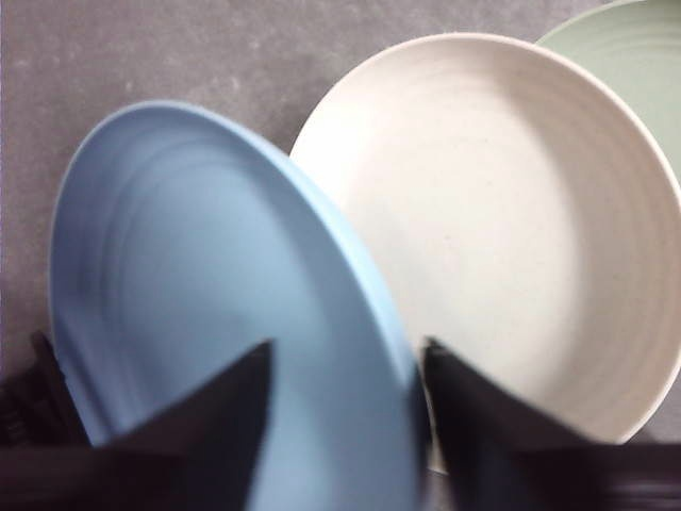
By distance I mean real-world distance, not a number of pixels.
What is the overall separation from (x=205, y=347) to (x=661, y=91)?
307 millimetres

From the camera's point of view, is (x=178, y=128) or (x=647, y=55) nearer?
(x=178, y=128)

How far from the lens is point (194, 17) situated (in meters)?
0.389

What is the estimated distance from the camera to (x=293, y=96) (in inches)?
15.02

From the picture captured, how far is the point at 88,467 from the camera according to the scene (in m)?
0.055

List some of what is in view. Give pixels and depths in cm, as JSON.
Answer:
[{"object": "blue plate", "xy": [190, 278], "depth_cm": 18.4}]

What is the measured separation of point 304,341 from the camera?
6.12 inches

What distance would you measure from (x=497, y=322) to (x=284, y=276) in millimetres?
113

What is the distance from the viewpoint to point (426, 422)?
13.1cm

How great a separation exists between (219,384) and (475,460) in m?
0.054

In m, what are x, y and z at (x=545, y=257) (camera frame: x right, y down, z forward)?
(0.084, 0.000, 0.207)

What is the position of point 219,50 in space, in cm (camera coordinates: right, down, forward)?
(-10.1, -16.2, 38.2)

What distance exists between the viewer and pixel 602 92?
173 millimetres

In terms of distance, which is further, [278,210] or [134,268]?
[134,268]

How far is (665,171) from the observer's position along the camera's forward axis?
163mm

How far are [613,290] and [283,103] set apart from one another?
27.6cm

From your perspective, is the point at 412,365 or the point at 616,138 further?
the point at 616,138

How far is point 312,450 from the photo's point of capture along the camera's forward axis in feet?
0.507
